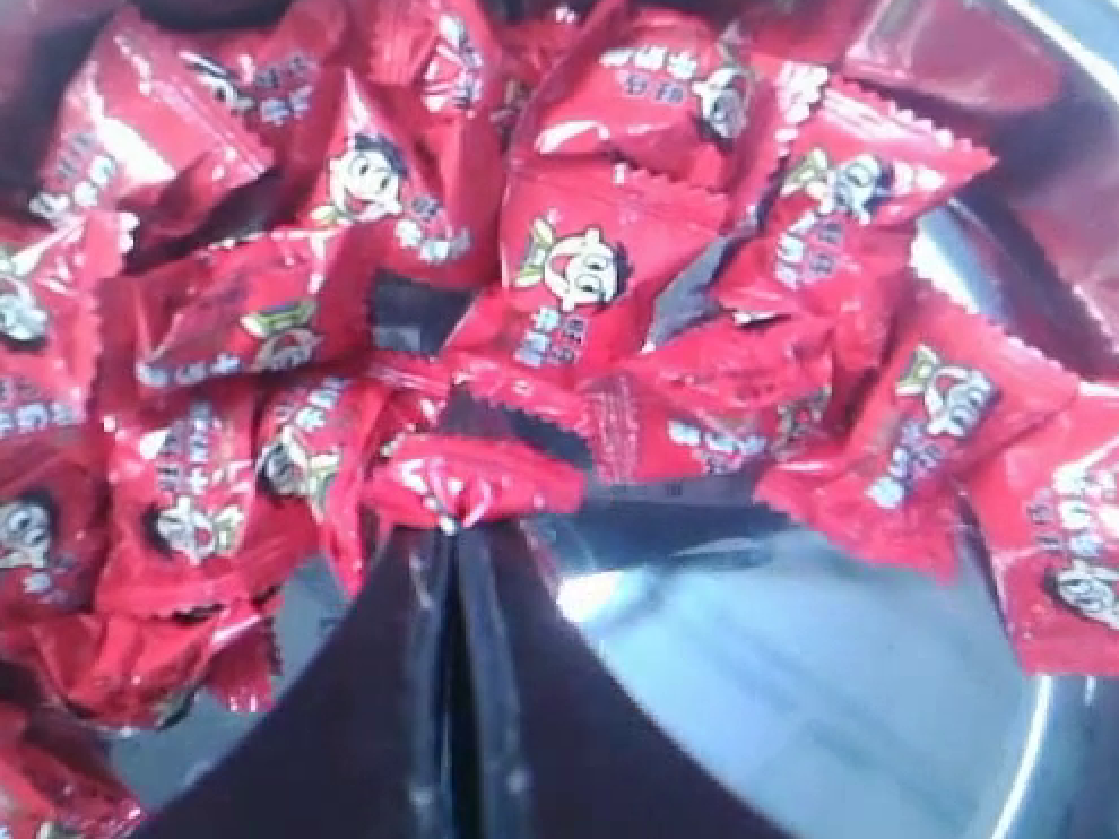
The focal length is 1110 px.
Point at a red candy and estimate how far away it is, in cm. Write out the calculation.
Position in the image: (1090, 598)
Edge pixels: (1055, 417), (1101, 676)
Size in pixels = sqrt((1101 - 1055)**2 + (676 - 417)**2) = 263 px
True size ~ 3.9 cm
Distance = focal length * true size / size in pixels = 1110 * 3.9 / 263 = 16.5 cm
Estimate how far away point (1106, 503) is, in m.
0.155
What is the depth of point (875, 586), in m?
0.176
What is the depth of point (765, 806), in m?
0.179
